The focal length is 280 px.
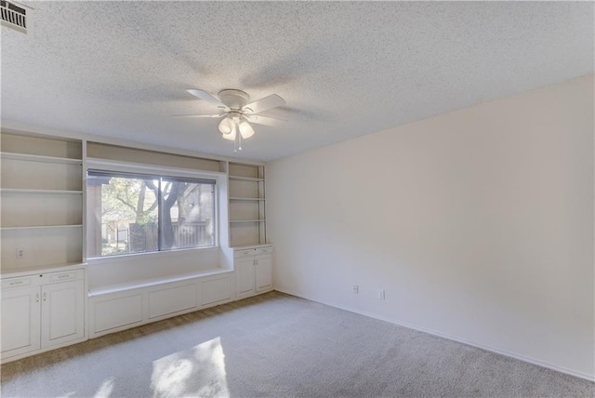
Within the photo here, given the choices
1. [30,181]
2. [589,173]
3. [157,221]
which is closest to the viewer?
[589,173]

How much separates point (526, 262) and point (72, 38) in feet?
12.7

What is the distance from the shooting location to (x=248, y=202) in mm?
5449

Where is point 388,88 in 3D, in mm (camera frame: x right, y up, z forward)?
(796, 967, 2443)

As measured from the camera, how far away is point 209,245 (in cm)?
504

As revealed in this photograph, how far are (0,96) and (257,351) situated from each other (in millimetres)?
3289

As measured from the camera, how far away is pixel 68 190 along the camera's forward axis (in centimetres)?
353

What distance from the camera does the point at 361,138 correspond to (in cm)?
390

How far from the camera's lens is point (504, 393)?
6.98ft

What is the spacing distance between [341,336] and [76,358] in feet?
9.04

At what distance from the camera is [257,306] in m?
4.29

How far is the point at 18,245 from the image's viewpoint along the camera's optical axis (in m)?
3.19

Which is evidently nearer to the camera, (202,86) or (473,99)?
(202,86)

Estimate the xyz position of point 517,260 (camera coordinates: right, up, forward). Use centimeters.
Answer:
(205, -58, 260)

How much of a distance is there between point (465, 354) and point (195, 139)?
3961 mm

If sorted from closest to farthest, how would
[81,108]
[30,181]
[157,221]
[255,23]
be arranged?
[255,23], [81,108], [30,181], [157,221]

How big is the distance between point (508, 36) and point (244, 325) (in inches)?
149

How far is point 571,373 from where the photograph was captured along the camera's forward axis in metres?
2.31

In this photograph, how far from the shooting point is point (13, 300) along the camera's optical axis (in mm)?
2848

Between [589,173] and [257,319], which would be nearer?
[589,173]

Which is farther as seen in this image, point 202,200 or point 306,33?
point 202,200

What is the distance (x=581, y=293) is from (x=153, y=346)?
4.06 m

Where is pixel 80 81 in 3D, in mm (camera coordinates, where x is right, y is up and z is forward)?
(-1686, 913, 2162)
